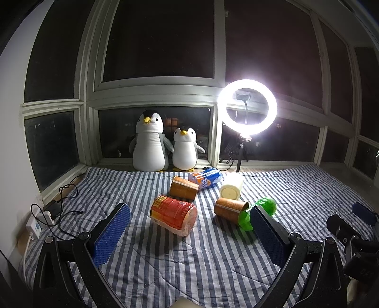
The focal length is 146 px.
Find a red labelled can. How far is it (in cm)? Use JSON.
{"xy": [174, 215], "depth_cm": 32.0}
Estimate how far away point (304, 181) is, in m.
0.60
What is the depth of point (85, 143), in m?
0.69
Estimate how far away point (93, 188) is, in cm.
50.8
